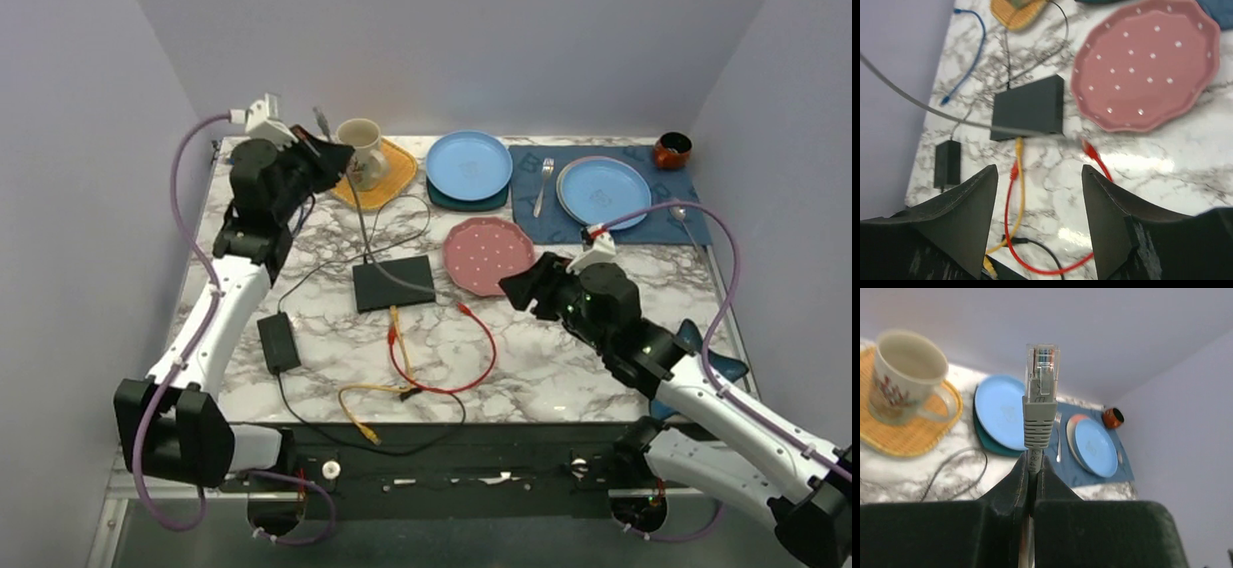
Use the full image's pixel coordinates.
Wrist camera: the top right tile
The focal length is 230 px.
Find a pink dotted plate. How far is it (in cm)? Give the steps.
Pixel: (1145, 70)
Opposite edges: (1073, 65), (1218, 65)
Size in pixels = 1218 - 1073 = 145 px
True size ≈ 19.3 cm
Distance = focal length · true size / size in pixels = 230 · 19.3 / 145 = 30.6 cm
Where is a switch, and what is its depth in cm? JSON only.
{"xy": [1029, 108], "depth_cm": 40.8}
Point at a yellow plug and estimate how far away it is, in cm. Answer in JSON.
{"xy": [1018, 146], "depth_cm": 41.7}
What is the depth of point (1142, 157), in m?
0.301
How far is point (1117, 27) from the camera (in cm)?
35.3
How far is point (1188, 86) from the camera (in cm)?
27.5
